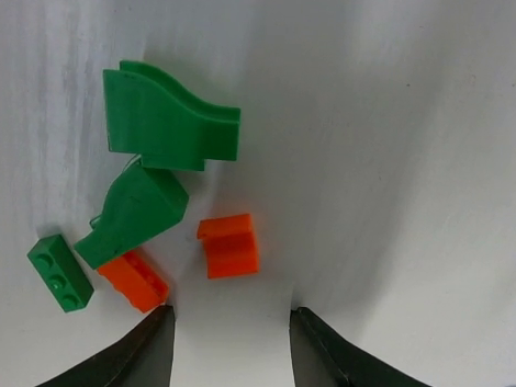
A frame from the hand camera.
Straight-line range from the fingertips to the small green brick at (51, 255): six centimetres.
